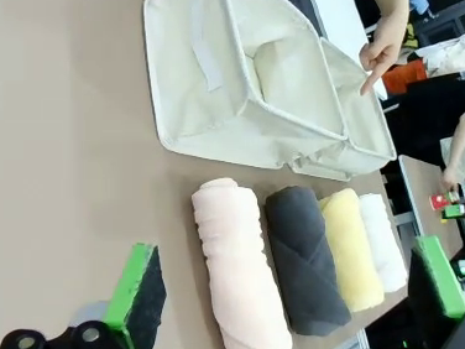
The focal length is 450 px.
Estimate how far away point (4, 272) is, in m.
0.286
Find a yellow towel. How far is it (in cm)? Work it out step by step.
Location: (361, 292)
Opposite edges: (335, 194), (366, 308)
Size in the image = √((366 - 335)² + (308 - 194)²) = 118 px
Physical size ≈ 20.5 cm
Depth = focal length × physical size / size in the image = 450 × 20.5 / 118 = 78.2 cm
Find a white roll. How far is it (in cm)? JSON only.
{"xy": [386, 255], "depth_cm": 84.4}
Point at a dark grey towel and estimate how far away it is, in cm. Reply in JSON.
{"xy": [314, 306], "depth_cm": 55.8}
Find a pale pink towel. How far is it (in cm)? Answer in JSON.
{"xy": [246, 298], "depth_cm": 44.5}
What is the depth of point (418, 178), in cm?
226.1
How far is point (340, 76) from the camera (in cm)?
99.9
